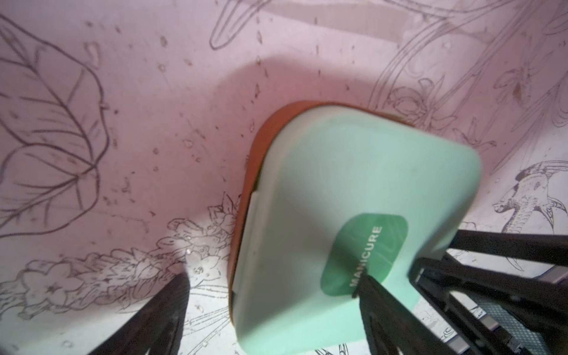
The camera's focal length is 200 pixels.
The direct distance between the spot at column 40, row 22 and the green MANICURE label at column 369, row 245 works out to 130 millimeters.
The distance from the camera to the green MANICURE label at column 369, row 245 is 87 millimeters.
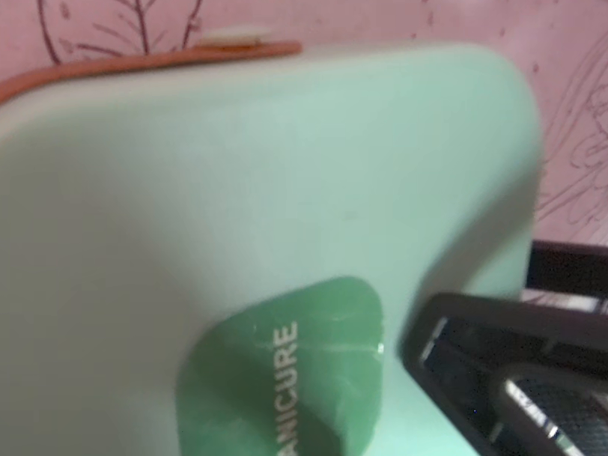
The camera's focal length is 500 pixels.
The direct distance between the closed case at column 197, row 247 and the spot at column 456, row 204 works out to 49 millimeters.
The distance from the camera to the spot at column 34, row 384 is 59 millimeters.
